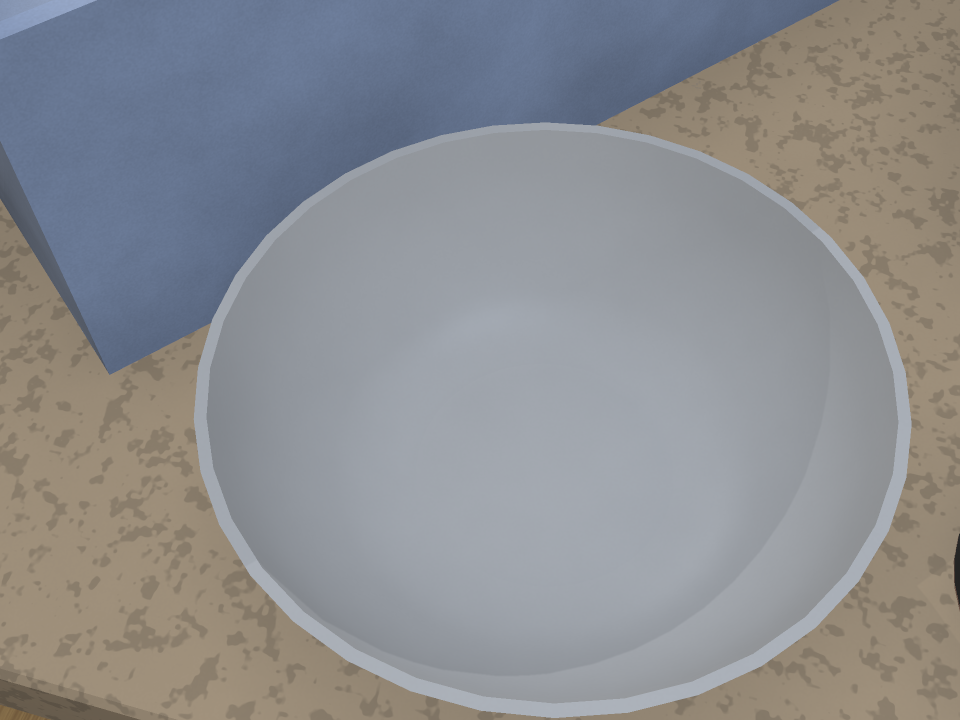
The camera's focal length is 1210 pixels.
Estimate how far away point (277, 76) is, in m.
0.317
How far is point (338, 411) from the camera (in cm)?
33.3
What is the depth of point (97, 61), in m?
0.281
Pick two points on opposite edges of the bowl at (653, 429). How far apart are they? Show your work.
Actual size ≈ 16.8 cm
Edge pixels: (197, 384), (908, 455)
Apparent size = √((908 − 197)² + (455 − 384)²) = 715 px
